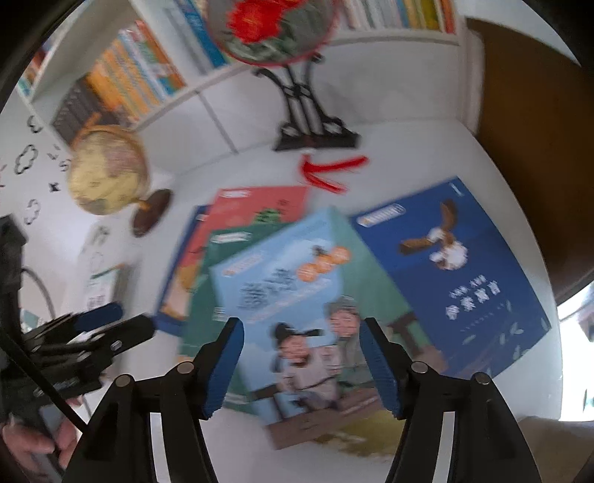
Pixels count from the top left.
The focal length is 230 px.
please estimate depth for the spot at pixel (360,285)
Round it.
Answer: 21 cm
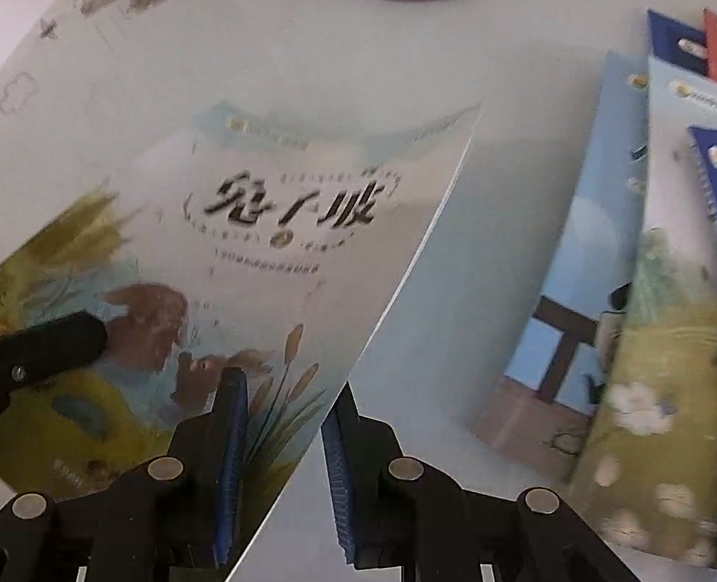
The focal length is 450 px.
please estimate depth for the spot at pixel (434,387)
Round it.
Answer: 18 cm
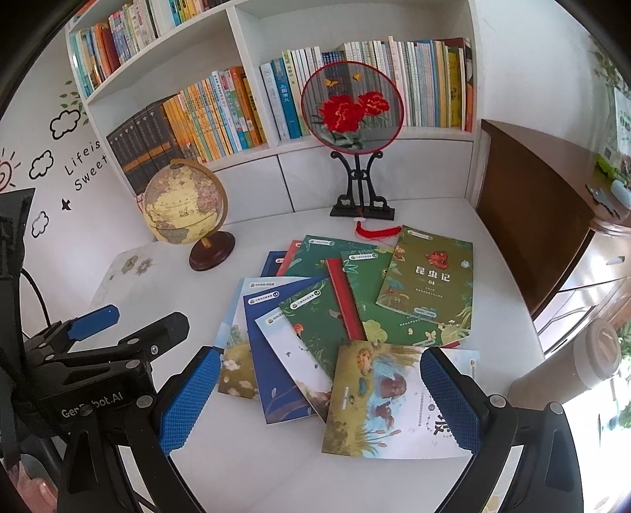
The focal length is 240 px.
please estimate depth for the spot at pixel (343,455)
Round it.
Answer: 26 cm
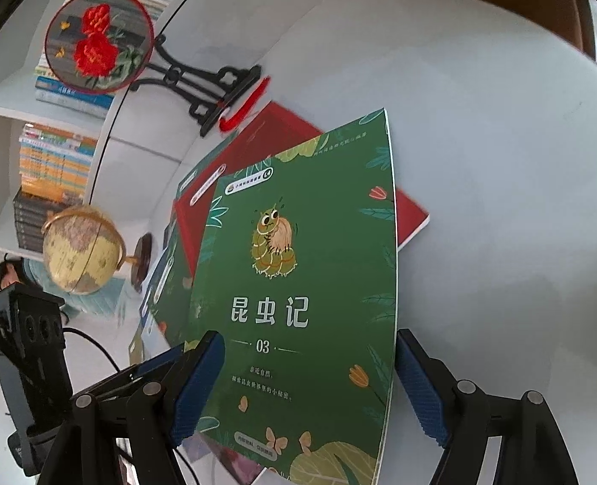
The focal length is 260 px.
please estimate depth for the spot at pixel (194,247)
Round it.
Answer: 24 cm
